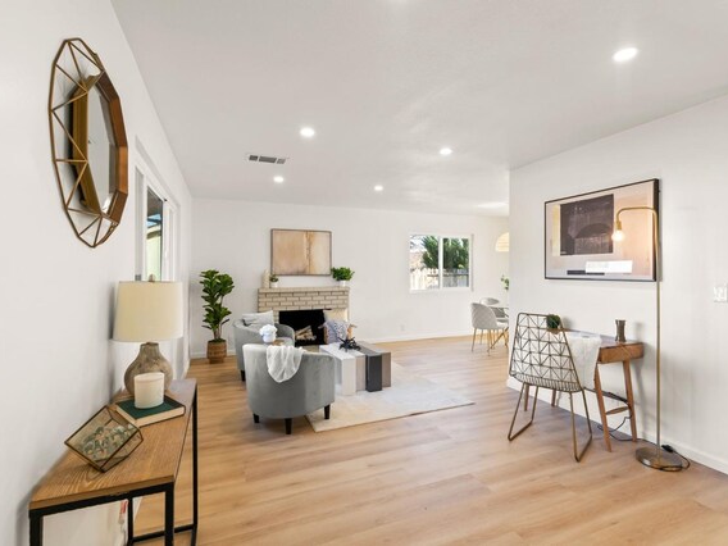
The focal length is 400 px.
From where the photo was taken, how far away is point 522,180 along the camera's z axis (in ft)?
14.6

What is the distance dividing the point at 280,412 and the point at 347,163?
8.65 feet

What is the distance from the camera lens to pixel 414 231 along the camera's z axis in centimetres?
784

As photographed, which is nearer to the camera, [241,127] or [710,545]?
[710,545]

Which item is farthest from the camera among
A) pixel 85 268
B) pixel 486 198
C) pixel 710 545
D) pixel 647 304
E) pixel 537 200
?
pixel 486 198

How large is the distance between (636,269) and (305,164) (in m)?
3.34

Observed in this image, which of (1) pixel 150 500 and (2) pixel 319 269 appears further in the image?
(2) pixel 319 269

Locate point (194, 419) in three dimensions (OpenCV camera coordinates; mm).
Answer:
(-858, 744, 2035)

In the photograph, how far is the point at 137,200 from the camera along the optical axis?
2.70 m

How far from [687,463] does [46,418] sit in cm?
372

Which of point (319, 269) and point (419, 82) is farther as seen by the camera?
point (319, 269)

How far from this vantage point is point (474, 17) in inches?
72.9

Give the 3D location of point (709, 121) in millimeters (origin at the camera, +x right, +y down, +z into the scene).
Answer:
(2444, -1074, 2726)

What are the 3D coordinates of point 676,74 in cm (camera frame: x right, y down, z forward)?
(191, -121, 236)

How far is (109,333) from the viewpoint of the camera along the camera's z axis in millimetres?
1748

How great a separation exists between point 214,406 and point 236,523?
2.00 meters

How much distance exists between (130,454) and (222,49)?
1.99 meters

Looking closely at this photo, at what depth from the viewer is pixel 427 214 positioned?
7.93m

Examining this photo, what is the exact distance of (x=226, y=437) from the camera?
10.8ft

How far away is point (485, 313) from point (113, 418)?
5.76m

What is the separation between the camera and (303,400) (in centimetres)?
335

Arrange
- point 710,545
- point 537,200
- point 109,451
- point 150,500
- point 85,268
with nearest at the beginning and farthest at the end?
point 109,451, point 85,268, point 710,545, point 150,500, point 537,200

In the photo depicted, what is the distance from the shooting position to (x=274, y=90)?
8.64ft
